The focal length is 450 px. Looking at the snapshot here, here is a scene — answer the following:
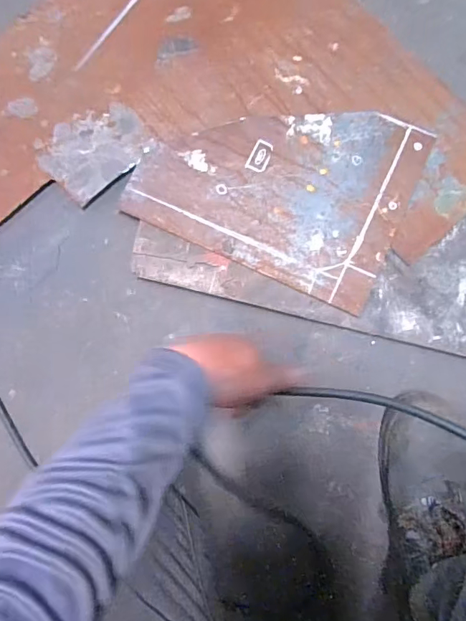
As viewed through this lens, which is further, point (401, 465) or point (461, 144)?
point (461, 144)

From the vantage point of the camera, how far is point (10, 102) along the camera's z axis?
0.631 m

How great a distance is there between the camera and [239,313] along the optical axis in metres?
0.600

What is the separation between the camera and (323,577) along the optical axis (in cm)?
56.2

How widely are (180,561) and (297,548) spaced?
28.9 centimetres

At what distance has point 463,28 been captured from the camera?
64.9 centimetres

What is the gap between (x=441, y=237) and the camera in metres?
0.604

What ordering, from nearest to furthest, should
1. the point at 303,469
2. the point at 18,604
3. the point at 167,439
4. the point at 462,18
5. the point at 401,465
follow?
the point at 18,604 → the point at 167,439 → the point at 401,465 → the point at 303,469 → the point at 462,18

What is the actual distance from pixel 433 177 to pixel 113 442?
0.545 m

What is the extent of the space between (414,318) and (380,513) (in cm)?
25.7

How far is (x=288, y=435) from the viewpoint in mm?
595

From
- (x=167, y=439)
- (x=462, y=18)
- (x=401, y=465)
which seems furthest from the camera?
(x=462, y=18)

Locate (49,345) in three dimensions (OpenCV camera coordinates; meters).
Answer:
(-0.250, 0.048, 0.610)

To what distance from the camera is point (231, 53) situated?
2.079 feet

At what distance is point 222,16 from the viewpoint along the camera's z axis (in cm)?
64.2

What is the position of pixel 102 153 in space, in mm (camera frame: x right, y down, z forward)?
(-180, -218, 622)

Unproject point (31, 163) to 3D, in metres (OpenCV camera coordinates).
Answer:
(-0.280, -0.203, 0.622)

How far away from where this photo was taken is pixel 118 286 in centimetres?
61.4

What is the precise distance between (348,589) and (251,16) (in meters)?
0.780

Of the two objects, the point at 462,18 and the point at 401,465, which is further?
the point at 462,18

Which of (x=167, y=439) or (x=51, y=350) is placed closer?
(x=167, y=439)

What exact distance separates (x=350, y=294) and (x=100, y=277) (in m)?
0.338

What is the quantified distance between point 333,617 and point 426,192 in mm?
554
